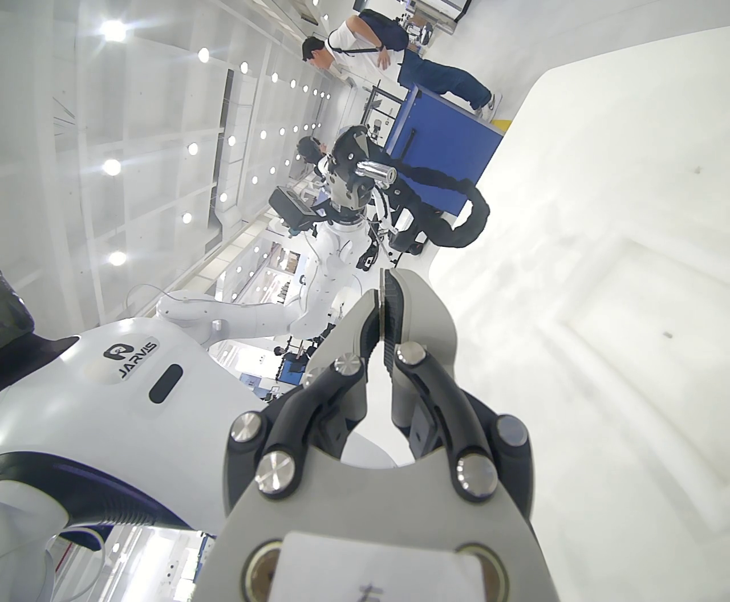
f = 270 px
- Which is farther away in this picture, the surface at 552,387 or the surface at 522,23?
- The surface at 522,23
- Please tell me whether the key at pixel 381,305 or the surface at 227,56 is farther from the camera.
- The surface at 227,56
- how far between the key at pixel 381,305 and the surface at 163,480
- 42.5 centimeters
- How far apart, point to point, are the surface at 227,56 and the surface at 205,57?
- 49.6 centimeters
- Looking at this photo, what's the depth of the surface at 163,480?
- 34.1 centimeters
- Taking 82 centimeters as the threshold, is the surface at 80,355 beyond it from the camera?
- No
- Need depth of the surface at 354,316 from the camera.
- 11.4 centimeters
